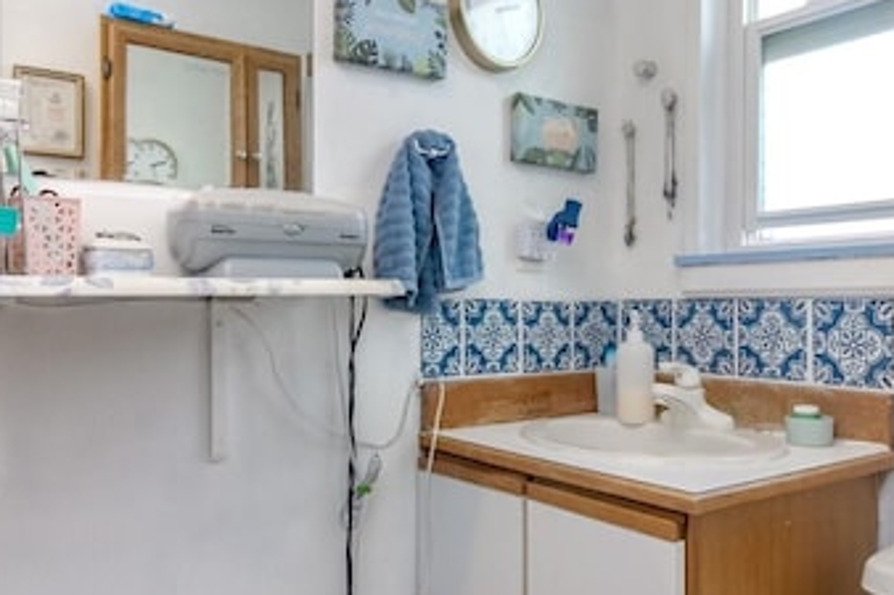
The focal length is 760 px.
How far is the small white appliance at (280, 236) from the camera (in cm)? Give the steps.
Opposite edges: (167, 231), (368, 229)
Physical span ~ 30.1 cm
Span in the image = sqrt((368 - 167)**2 + (231 - 229)**2) = 201 px
Distance from the camera = focal length * physical span / span in the image = 760 * 30.1 / 201 = 113.8 cm
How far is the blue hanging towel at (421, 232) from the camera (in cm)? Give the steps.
Opposite edges: (413, 131), (433, 312)
Physical span ~ 34.9 cm
Span in the image = sqrt((433 - 413)**2 + (312 - 131)**2) = 182 px
Distance from the camera = focal length * physical span / span in the image = 760 * 34.9 / 182 = 145.7 cm
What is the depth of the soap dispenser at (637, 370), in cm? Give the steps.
Opposite edges: (635, 315), (634, 426)
Physical span ~ 22.7 cm
Span in the image = sqrt((635 - 634)**2 + (426 - 315)**2) = 111 px
Distance from the camera = focal length * physical span / span in the image = 760 * 22.7 / 111 = 155.4 cm
